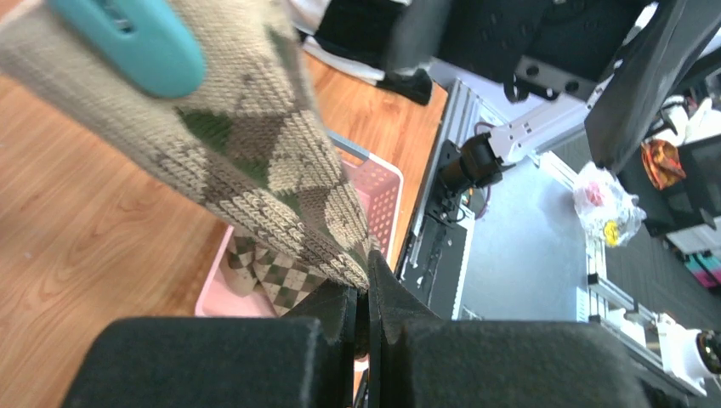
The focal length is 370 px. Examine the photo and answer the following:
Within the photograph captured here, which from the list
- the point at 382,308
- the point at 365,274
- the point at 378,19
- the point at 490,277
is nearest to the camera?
the point at 382,308

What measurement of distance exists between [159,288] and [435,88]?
0.686 metres

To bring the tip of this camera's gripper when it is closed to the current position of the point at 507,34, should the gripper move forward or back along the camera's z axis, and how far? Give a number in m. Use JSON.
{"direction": "forward", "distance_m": 0.020}

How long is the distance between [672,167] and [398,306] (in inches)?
109.06

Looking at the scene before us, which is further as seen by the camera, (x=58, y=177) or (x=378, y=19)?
(x=378, y=19)

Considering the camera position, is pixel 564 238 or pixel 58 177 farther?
pixel 564 238

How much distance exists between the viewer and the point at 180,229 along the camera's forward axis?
0.453 m

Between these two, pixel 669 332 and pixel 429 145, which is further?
pixel 669 332

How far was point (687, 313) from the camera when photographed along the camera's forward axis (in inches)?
115.14

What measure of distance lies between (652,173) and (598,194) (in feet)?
5.665

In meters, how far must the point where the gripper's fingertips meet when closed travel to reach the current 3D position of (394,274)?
0.463

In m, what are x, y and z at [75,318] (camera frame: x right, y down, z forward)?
(-0.298, 0.113, 0.371)

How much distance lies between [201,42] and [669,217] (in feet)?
8.974

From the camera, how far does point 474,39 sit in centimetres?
17.5

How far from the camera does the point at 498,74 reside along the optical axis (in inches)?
7.03

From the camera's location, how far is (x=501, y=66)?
177 millimetres

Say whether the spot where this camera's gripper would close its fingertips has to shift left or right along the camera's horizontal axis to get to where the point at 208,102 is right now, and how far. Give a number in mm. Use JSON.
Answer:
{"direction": "left", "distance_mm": 30}

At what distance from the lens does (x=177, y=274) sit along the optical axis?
434 mm

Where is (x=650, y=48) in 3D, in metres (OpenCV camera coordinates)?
(0.090, -0.050, 0.114)

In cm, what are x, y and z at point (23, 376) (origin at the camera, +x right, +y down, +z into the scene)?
(-31.9, 15.6, 33.8)

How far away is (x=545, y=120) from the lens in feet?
1.777

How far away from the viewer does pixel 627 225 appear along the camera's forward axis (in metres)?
0.957

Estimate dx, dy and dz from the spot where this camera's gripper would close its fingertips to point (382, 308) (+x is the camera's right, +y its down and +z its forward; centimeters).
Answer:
(0.4, 0.5, -6.5)

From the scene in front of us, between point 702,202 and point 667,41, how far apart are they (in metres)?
2.628

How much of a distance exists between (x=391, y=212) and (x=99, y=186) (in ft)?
1.208

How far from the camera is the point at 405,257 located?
625 millimetres

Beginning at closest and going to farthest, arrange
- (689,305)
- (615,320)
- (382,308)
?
(382,308) < (615,320) < (689,305)
